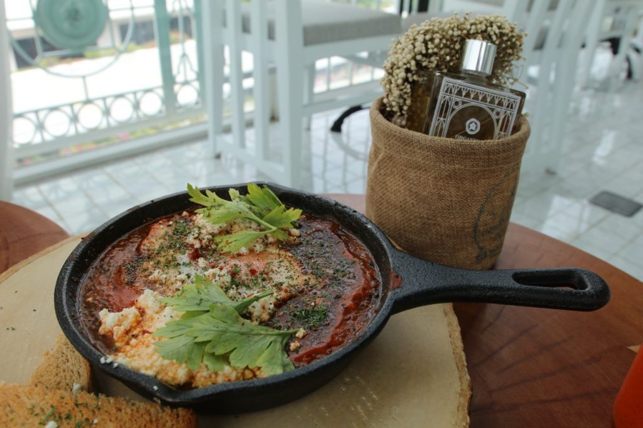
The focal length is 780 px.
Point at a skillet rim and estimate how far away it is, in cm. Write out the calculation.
Pixel: (237, 386)
Endpoints: (56, 317), (389, 287)
Size in pixels = sqrt((389 - 56)^2 + (317 - 287)^2) = 334 px
Actual size: about 16.0 cm
Depth = focal length * actual size / size in pixels = 780 * 16.0 / 334 = 37.4 cm
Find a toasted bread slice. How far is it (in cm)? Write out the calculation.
Pixel: (62, 369)
Endpoints: (33, 372), (88, 368)
Size in pixels = sqrt((88 - 33)^2 + (372 - 368)^2) = 55 px
Actual size: about 2.8 cm
Depth = focal length * actual size / size in pixels = 780 * 2.8 / 55 = 39.7 cm
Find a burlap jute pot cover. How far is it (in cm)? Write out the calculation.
Pixel: (443, 191)
Endpoints: (368, 161), (508, 218)
Size in pixels = sqrt((508 - 368)^2 + (218 - 161)^2) = 151 px
Actual size: about 9.5 cm
Depth = focal length * actual size / size in pixels = 780 * 9.5 / 151 = 49.1 cm
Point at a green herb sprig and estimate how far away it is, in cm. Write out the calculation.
Pixel: (220, 332)
Endpoints: (162, 300), (291, 363)
Size in pixels = sqrt((291 - 162)^2 + (363 - 300)^2) = 144 px
Actual size: about 6.8 cm
Depth = focal length * actual size / size in pixels = 780 * 6.8 / 144 = 36.8 cm
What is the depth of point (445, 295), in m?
0.400
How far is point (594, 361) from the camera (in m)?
0.441
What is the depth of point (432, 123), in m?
0.488
